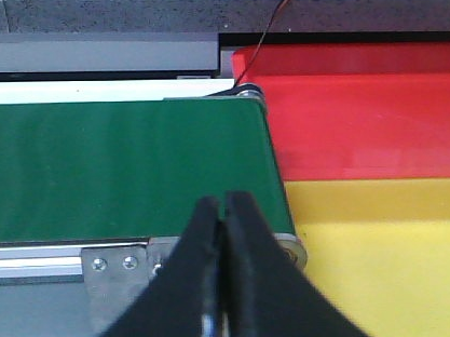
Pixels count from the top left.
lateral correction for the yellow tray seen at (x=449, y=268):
Right.
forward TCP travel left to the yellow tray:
0.185m.
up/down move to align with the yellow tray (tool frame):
Down 0.155m.
